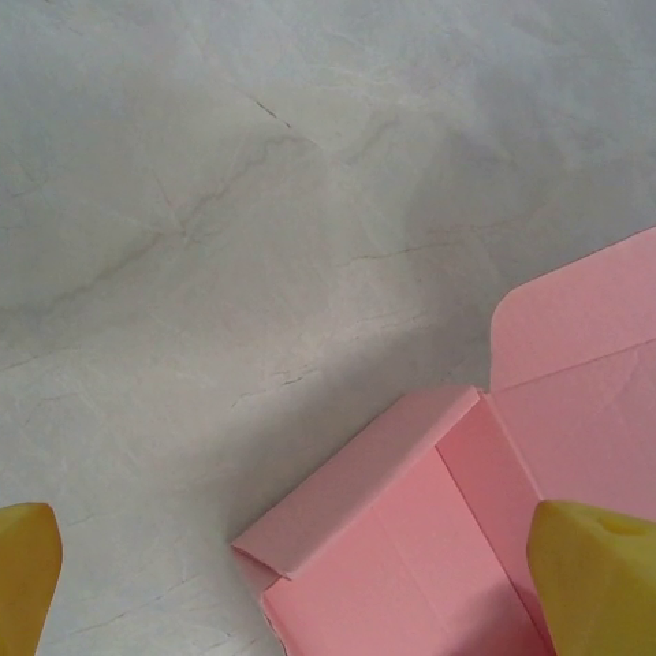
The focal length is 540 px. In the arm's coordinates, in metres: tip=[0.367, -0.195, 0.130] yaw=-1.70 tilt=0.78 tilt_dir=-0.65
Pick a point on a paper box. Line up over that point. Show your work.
Paper box: pixel (392, 554)
Where the gripper would land: (153, 485)
Error right in the image ≈ 0.101 m
Error up in the image ≈ -0.031 m
Image right, in the arm's axes = (cos(yaw), sin(yaw)) = (cos(-1.70), sin(-1.70)) = (-0.129, -0.992)
Image up, in the arm's axes = (-sin(yaw), cos(yaw)) = (0.992, -0.129)
Move = error right · image right + error up · image up = 0.101 · (-0.129, -0.992) + (-0.031) · (0.992, -0.129) = (-0.044, -0.096) m
New position = tip + move = (0.367, -0.195) + (-0.044, -0.096) = (0.323, -0.291) m
Distance to move = √((-0.044)² + (-0.096)²) = 0.106 m
Lined up before moving (within 0.02 m)? 0.106 ≥ 0.02, so no
